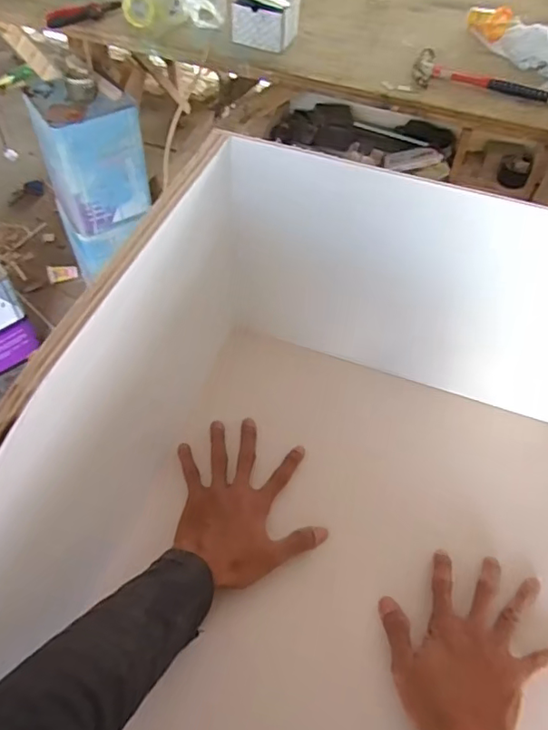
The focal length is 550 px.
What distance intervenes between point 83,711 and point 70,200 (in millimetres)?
1393

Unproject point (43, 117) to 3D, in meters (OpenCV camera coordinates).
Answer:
(-0.549, -0.588, 1.310)

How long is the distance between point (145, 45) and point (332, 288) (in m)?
0.972

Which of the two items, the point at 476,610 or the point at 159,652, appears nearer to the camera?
the point at 159,652

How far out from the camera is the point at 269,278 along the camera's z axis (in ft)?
2.104

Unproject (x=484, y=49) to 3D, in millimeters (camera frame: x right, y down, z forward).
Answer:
(495, -741, 1310)

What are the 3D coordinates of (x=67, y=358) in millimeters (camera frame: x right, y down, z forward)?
(-138, -4, 365)

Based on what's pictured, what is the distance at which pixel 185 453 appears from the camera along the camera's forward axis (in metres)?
0.612

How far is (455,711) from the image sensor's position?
43.4 centimetres

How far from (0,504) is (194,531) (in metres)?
0.221

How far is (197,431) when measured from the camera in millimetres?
634

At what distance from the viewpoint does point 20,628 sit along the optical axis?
1.374ft

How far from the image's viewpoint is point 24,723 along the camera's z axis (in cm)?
30.7

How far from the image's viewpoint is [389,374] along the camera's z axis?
2.295 feet

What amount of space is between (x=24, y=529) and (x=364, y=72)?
1.193m

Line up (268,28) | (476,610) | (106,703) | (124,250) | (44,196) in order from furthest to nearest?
(44,196), (268,28), (476,610), (124,250), (106,703)

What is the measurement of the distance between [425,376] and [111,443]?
1.311 ft

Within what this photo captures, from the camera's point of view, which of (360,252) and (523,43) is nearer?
(360,252)

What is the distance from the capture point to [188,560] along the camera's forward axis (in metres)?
0.473

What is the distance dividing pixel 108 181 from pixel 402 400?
1.124 meters

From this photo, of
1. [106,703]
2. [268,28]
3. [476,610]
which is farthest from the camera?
[268,28]

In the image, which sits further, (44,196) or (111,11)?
(44,196)

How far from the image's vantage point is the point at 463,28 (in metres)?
1.326
